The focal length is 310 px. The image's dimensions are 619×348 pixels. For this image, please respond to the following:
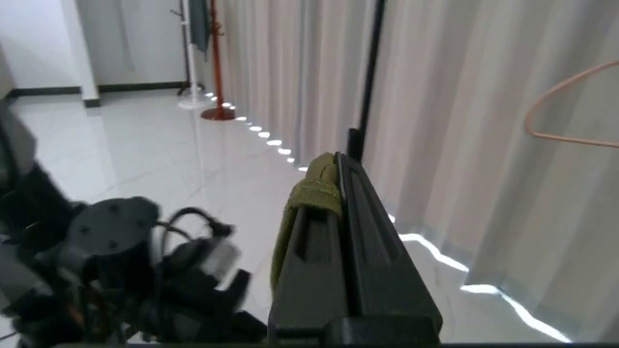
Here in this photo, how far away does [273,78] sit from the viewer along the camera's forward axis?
7.822ft

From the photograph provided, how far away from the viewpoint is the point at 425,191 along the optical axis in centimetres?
146.6

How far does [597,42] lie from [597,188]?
411 millimetres

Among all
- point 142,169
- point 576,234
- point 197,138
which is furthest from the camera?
point 197,138

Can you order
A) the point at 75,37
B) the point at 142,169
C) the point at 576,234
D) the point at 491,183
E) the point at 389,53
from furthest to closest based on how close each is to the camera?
the point at 75,37
the point at 142,169
the point at 389,53
the point at 491,183
the point at 576,234

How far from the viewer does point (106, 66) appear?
3.642 metres

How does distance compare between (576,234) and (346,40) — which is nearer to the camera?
(576,234)

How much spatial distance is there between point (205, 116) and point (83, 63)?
151.3 centimetres

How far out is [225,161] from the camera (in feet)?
7.546

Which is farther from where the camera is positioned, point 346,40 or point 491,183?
point 346,40

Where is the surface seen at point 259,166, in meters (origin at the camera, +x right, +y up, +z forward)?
(-0.345, 0.062, 2.225)

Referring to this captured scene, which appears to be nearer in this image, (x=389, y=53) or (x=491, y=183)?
(x=491, y=183)

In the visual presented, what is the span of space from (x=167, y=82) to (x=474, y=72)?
12.246 ft

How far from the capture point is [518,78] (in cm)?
102.6

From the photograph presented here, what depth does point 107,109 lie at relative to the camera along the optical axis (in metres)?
3.394

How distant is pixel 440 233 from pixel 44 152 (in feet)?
9.565

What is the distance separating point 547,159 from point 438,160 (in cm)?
42.3

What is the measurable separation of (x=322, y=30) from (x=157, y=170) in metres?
1.444

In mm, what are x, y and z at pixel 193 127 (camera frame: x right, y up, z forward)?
(-1066, 452, 2910)

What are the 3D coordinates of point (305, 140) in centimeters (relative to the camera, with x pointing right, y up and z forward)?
(-2.2, 24.1, 216.8)

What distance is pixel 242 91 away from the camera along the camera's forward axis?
117.89 inches

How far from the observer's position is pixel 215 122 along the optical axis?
301.2 centimetres

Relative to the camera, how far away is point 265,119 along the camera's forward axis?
105.04 inches
